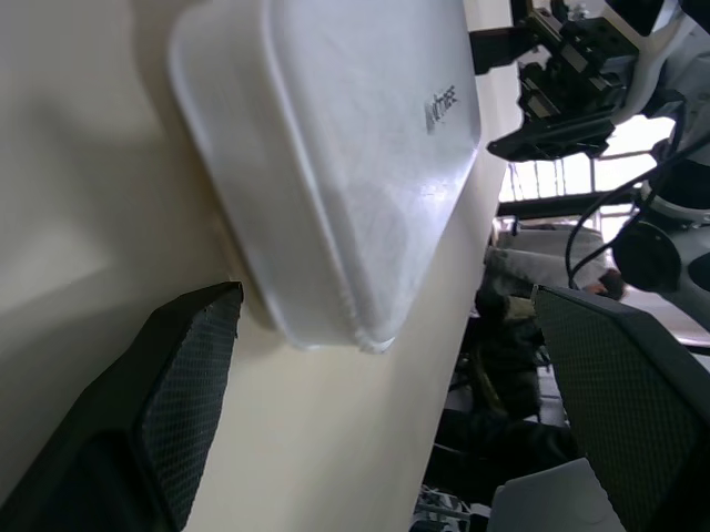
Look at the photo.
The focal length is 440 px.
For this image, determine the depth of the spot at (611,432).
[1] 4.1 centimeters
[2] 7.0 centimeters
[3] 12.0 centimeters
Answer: [2] 7.0 centimeters
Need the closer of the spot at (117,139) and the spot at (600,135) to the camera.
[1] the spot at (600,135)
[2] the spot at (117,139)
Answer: [2] the spot at (117,139)
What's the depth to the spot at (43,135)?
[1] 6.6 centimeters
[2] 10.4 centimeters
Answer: [1] 6.6 centimeters
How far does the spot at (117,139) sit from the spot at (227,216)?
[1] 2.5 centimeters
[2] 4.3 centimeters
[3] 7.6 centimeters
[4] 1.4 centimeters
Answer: [1] 2.5 centimeters
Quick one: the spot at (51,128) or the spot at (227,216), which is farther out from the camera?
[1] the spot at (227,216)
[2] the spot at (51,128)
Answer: [1] the spot at (227,216)
